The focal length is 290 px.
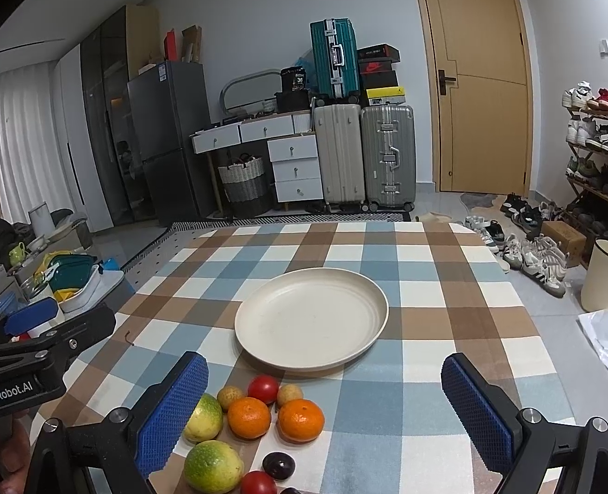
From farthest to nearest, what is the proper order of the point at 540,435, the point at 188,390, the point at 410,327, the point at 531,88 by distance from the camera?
1. the point at 531,88
2. the point at 410,327
3. the point at 188,390
4. the point at 540,435

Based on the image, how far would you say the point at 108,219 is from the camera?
2747mm

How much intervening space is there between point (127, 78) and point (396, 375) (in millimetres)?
3046

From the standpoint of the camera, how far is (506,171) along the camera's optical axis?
1.972 m

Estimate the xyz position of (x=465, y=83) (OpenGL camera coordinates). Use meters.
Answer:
(1.258, 1.376, -1.751)

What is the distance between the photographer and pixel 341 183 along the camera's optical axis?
6.386 feet

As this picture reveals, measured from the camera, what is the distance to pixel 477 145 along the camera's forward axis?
1965 mm

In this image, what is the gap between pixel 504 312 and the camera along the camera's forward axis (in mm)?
317

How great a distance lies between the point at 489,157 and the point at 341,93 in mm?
1373

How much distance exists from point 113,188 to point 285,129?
2073mm

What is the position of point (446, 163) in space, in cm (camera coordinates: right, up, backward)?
(118.3, 73.7, -212.4)

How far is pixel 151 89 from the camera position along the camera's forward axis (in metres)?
1.852

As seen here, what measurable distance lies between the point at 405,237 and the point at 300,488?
50.1cm

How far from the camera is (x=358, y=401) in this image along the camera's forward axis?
248mm

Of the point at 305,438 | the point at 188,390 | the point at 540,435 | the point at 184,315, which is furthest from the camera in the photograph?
the point at 184,315

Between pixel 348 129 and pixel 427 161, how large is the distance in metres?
0.848

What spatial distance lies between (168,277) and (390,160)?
1.606 m

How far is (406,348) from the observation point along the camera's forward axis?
30.1 centimetres

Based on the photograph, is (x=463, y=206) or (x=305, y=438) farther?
(x=463, y=206)

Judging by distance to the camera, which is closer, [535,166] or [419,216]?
[419,216]

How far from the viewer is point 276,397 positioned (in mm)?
251

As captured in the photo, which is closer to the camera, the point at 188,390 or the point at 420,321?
the point at 188,390

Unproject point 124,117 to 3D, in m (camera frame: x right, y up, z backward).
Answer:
(-1.750, 1.302, -2.152)
